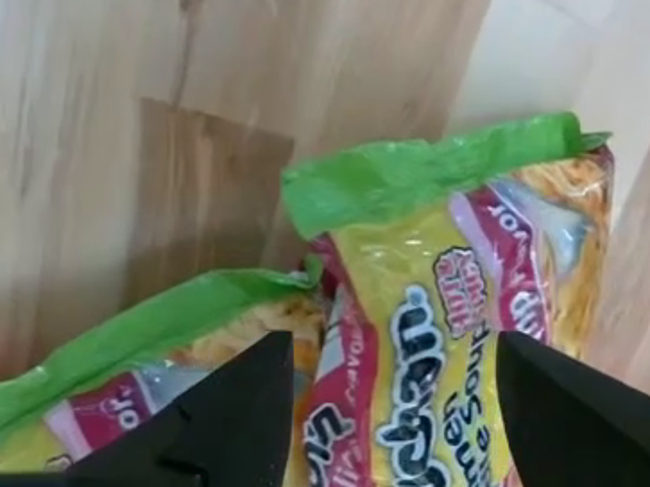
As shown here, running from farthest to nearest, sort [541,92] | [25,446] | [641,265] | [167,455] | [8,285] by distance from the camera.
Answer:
[641,265] → [541,92] → [8,285] → [25,446] → [167,455]

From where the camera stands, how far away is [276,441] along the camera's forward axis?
0.292 ft

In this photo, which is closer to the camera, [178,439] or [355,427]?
[178,439]

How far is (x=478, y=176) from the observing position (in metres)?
0.14

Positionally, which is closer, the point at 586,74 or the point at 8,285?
the point at 8,285

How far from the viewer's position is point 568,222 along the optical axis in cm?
15.0

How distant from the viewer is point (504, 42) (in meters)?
0.17

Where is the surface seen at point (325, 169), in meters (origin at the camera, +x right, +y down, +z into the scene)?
(0.000, -0.015, 0.115)

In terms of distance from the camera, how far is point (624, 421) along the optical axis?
0.07 metres

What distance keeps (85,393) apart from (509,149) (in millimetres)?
118

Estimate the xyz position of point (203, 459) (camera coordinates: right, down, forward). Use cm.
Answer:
(-1.3, 2.3, 6.1)

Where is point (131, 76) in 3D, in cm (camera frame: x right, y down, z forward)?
(-4.5, -3.9, 13.7)

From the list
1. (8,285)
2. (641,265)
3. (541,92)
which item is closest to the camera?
(8,285)

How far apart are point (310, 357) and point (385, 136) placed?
0.07 meters

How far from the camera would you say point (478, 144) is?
0.465 feet

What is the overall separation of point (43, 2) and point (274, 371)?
97mm

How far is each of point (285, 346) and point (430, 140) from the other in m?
0.10

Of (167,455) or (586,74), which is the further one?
(586,74)

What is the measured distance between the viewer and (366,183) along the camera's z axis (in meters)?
0.11

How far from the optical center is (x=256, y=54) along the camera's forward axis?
0.15 meters

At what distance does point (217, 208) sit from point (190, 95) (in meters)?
0.03

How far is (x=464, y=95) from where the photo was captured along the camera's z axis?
6.76 inches

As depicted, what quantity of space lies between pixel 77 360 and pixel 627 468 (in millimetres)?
112
